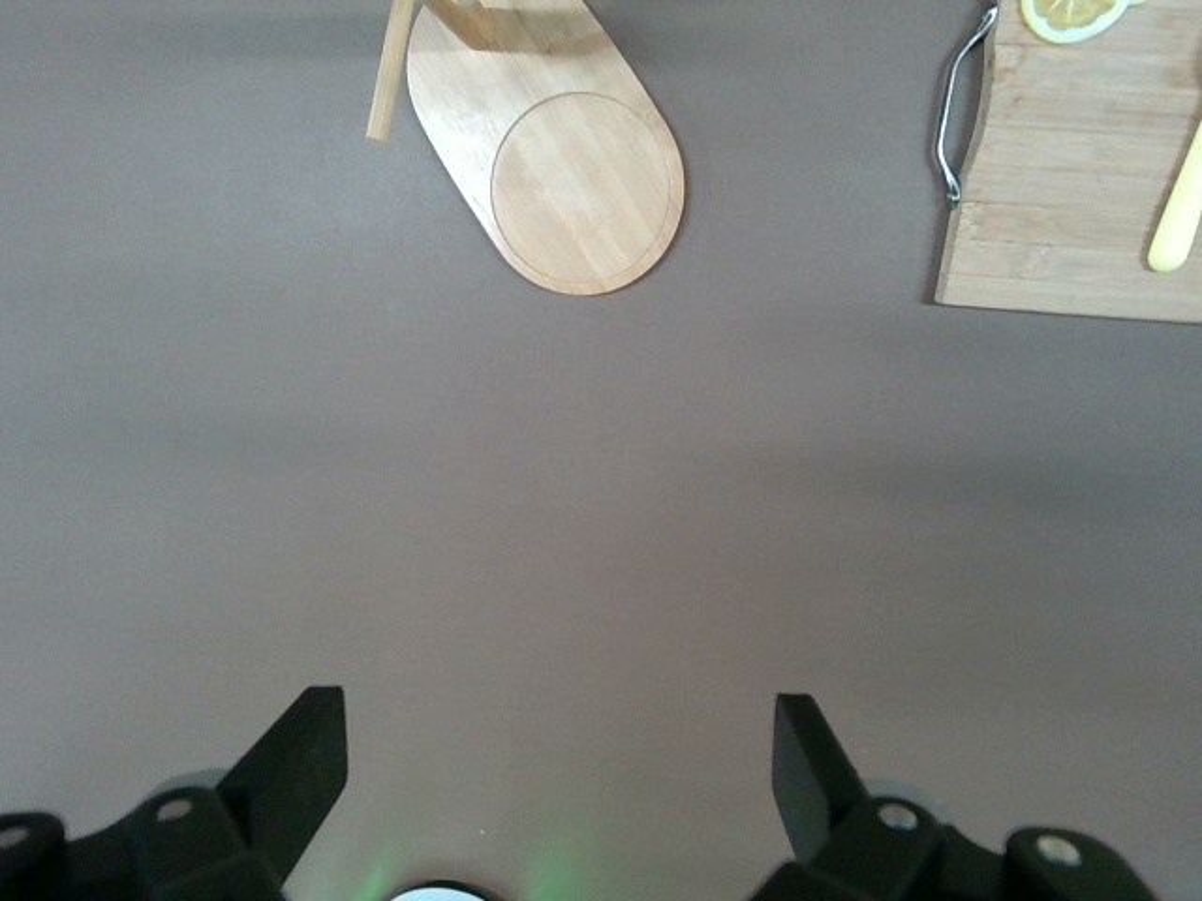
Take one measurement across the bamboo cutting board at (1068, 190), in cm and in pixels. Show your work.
True span ≈ 15.9 cm
Edge pixels: (1068, 45), (1068, 314)
Span in the image = 314 - 45 = 269 px
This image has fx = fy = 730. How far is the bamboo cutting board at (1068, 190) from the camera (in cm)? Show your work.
Depth = focal length · true span / span in the image = 730 · 15.9 / 269 = 43.1 cm
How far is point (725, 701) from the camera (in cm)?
59.2
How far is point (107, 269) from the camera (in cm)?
52.9
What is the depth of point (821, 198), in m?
0.48
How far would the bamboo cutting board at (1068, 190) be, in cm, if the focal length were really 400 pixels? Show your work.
Depth = focal length · true span / span in the image = 400 · 15.9 / 269 = 23.6 cm
